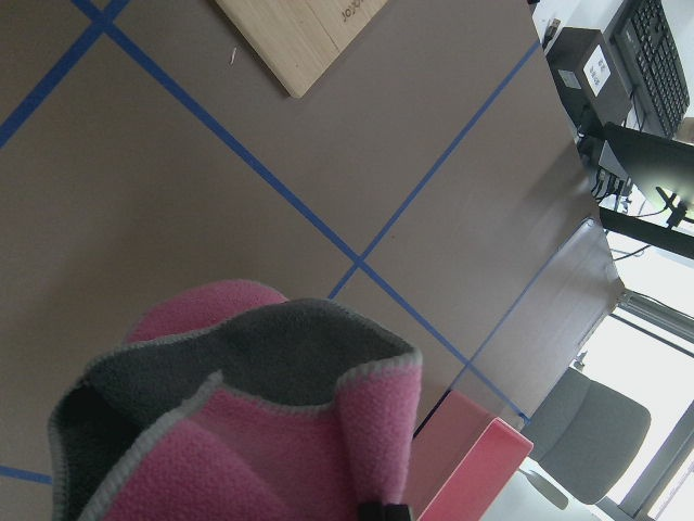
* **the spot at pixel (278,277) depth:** 60.2 centimeters
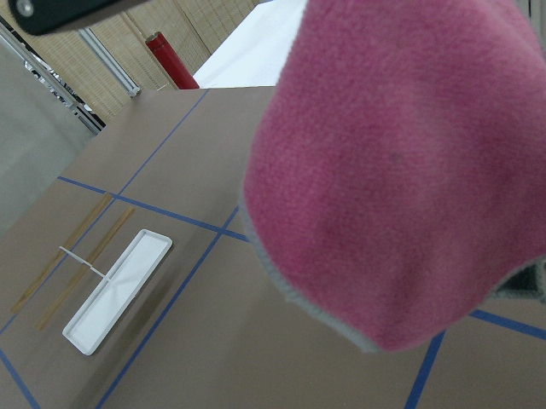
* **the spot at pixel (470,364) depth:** 39.8 centimeters
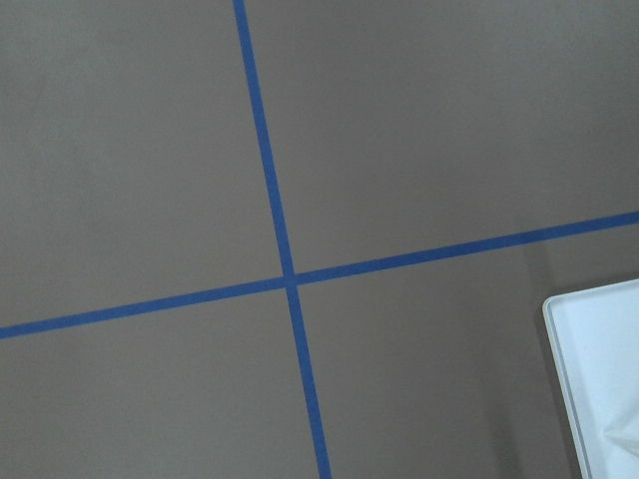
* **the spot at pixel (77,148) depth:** 42.6 centimeters
